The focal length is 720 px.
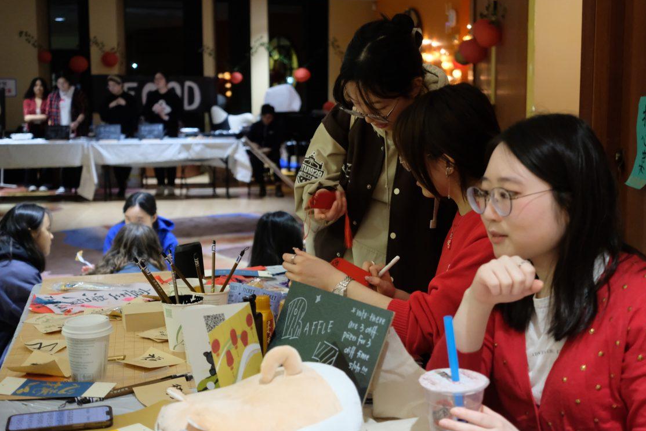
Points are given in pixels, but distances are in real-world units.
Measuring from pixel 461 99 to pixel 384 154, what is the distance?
56cm

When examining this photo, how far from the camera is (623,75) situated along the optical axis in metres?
3.12

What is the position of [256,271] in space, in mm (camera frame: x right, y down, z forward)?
(-232, 197, 2541)

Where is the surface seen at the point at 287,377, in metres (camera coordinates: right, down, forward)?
(-0.05, 0.23, 1.02)

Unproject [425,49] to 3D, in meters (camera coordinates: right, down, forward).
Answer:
(1.58, -2.56, 11.14)

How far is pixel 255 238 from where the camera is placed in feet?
12.1

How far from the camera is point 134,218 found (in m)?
4.53

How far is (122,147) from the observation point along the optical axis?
909cm

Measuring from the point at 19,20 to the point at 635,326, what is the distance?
13.1 m

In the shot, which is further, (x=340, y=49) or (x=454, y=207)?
(x=340, y=49)

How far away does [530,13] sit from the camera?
5244 millimetres

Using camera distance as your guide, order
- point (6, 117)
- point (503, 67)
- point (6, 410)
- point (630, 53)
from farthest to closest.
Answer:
point (6, 117) > point (503, 67) > point (630, 53) > point (6, 410)

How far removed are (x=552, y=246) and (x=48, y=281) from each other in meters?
1.92

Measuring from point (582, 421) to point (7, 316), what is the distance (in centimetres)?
224

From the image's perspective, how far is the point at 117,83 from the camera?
10.4 m

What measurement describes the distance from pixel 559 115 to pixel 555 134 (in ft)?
0.18

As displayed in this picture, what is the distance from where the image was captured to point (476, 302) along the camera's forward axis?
1.18 metres

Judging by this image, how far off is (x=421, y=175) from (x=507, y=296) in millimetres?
552

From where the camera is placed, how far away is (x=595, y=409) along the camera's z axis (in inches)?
46.6

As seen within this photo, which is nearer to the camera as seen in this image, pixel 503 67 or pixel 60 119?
pixel 503 67

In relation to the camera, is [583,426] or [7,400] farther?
[7,400]

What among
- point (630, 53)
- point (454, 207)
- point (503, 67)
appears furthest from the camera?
point (503, 67)

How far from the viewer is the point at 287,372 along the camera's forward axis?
3.39ft
